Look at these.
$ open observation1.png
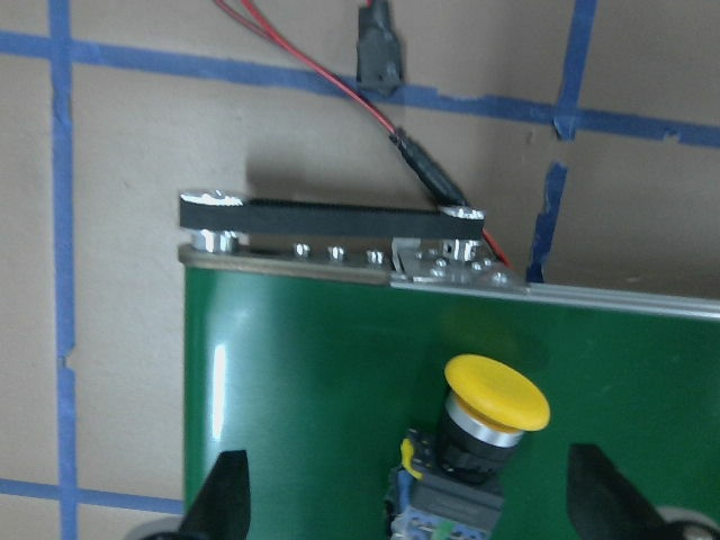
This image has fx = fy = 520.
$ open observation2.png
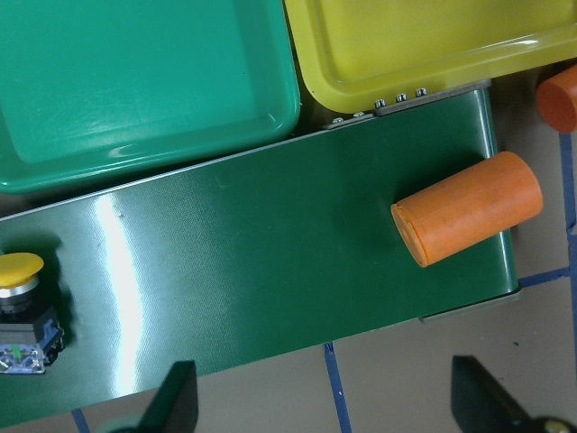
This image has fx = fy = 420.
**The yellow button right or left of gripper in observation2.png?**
left

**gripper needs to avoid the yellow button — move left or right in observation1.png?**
left

